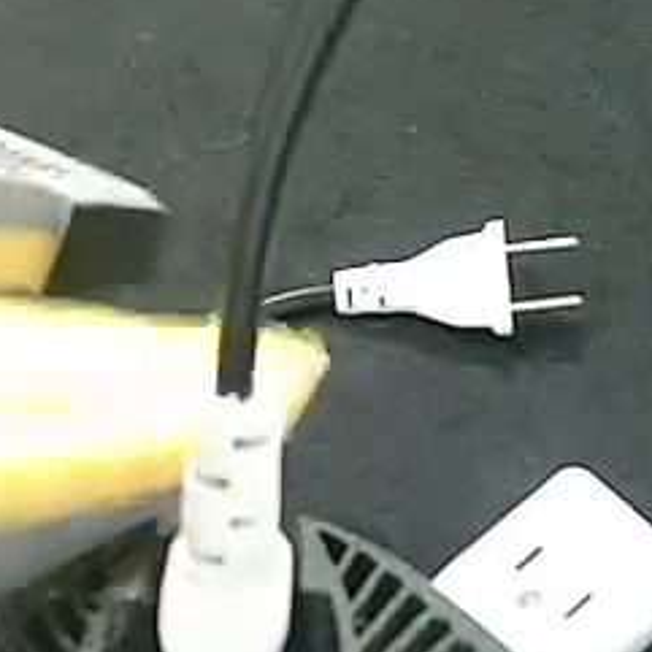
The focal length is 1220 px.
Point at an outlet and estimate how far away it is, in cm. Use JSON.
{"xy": [574, 583], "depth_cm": 20.7}
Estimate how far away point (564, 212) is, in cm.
28.6
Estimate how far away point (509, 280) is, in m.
0.274
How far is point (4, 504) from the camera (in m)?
0.099
